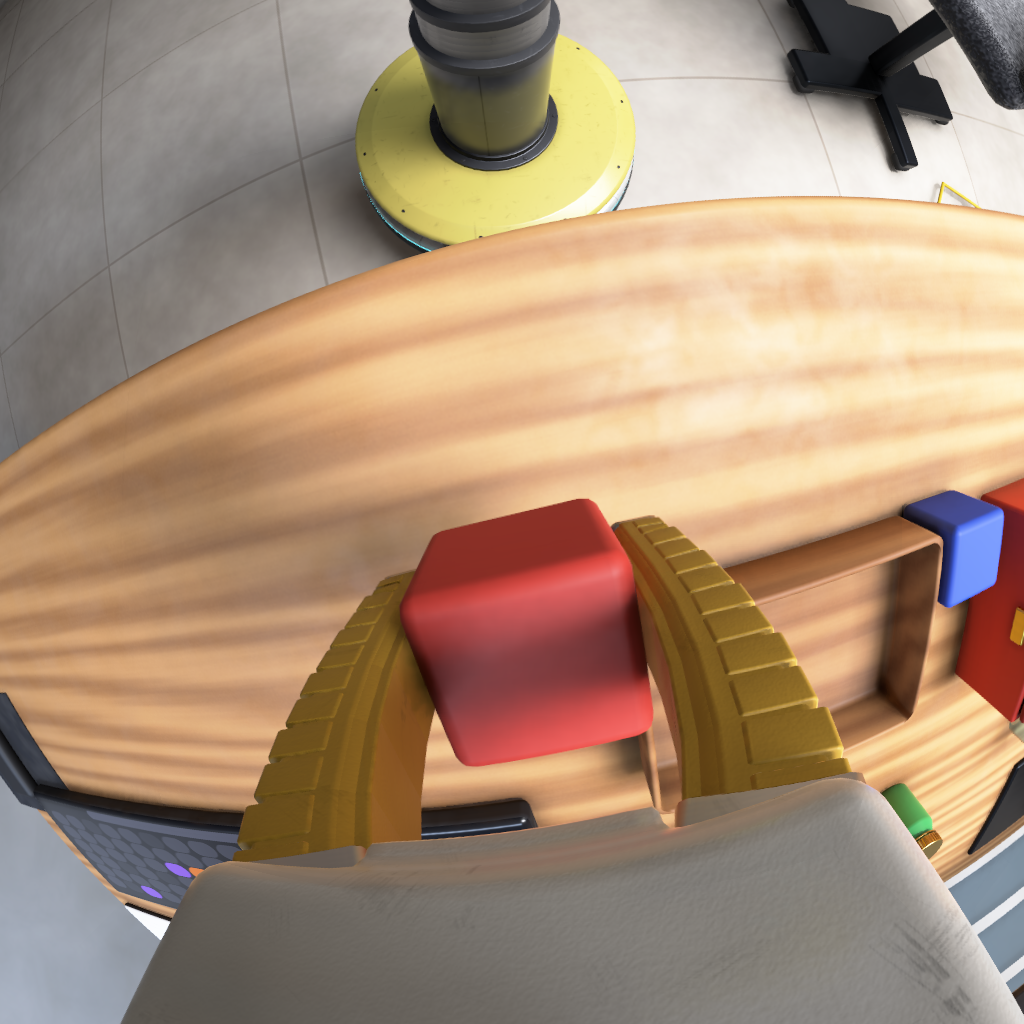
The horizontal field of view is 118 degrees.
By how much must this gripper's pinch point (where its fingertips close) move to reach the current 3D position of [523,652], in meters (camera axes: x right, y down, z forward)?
(-0.002, 0.009, -0.047)

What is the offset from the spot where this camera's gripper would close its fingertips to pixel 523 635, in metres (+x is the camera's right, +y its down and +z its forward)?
(-0.002, 0.004, -0.048)

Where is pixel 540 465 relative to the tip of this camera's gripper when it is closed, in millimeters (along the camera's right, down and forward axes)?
(11, -51, 107)

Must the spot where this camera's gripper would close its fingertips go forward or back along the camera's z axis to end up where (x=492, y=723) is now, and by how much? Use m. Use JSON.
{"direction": "back", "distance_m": 0.040}

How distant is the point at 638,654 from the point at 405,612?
0.196 feet

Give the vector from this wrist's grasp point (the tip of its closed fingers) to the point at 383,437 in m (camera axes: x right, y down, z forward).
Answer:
(-0.077, -0.067, 0.103)

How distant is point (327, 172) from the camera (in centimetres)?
84.2

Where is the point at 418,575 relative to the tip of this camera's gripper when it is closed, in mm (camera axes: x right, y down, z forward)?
(-30, -8, -34)

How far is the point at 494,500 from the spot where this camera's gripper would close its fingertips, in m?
0.118

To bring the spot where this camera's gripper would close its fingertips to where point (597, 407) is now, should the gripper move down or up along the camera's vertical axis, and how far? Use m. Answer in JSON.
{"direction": "up", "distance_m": 0.083}

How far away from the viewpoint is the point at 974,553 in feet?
0.734

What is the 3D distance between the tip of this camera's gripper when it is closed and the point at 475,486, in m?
0.120

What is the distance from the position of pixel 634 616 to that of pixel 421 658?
0.055 meters

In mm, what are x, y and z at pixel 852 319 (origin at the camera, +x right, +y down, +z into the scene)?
(213, -120, 244)

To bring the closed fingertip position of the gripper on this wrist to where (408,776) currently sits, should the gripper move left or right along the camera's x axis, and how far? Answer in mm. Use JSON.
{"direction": "left", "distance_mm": 27}

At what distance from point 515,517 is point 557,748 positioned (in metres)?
0.074

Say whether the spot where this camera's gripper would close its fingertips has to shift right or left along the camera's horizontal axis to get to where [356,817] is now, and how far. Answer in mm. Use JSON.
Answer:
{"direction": "left", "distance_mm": 30}

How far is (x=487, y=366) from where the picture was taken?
25.8 centimetres

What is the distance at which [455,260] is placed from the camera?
242 mm

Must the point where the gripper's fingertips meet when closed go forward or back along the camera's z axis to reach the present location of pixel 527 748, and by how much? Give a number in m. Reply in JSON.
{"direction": "back", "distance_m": 0.038}
